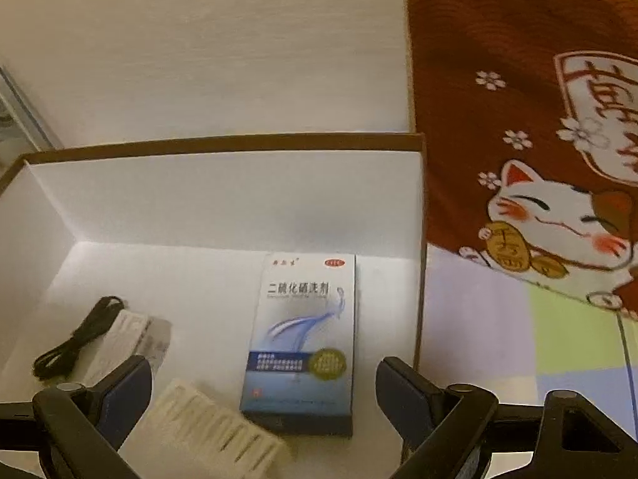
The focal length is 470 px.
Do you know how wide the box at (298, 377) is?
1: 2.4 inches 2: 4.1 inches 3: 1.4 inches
1
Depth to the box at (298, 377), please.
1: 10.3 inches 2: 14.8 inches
1
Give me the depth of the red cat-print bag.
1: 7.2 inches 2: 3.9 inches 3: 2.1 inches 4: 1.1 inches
1
